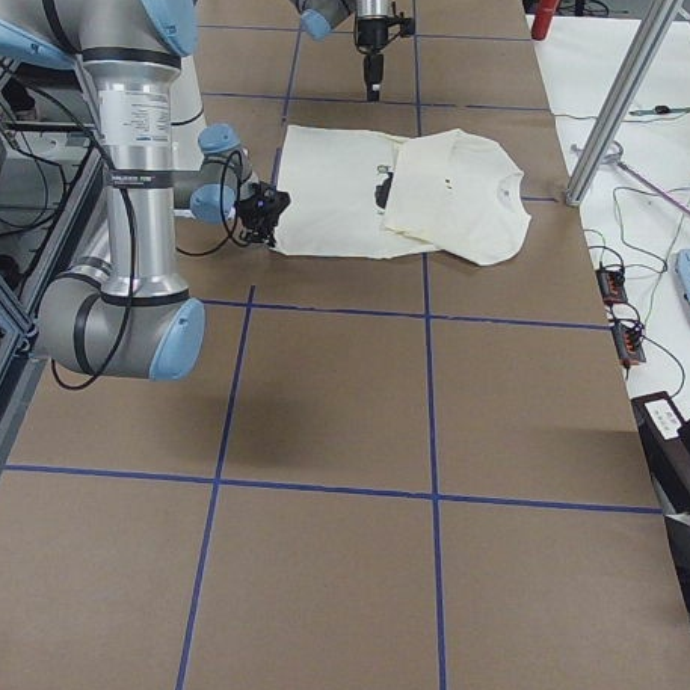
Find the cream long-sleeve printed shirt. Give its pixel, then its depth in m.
(352, 192), 1.467 m
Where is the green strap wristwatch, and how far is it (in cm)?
(659, 109), 186.6 cm
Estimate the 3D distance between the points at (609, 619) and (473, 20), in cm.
191.3
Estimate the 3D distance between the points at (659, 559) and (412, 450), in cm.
44.6
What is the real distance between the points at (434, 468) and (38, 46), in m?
0.889
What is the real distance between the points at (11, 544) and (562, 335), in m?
1.145
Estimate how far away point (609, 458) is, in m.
1.053
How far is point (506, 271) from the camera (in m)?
1.315
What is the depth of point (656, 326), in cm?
135.3
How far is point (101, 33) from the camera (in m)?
0.627
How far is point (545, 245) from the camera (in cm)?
136.6
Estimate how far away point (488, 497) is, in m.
1.007
